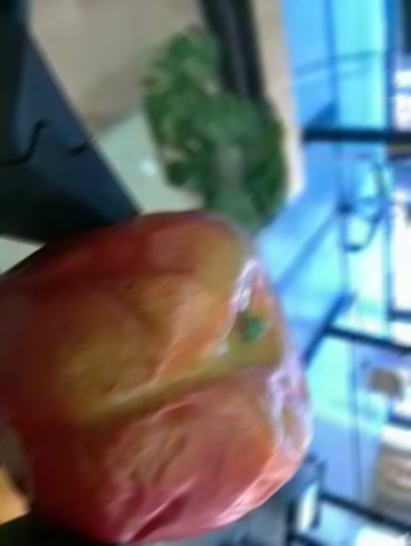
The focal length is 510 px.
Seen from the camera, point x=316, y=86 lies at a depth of 2.76 m.
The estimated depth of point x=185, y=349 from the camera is 0.08 m.
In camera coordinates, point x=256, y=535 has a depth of 2.88 m.
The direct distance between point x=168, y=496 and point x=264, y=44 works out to 0.70 m.
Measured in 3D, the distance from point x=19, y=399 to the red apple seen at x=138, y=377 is 0.02 m.
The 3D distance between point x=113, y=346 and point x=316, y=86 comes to 2.91 m.
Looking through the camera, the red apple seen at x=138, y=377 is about 0.07 m away.
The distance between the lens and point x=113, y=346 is 0.07 m.
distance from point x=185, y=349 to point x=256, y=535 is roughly 3.23 m
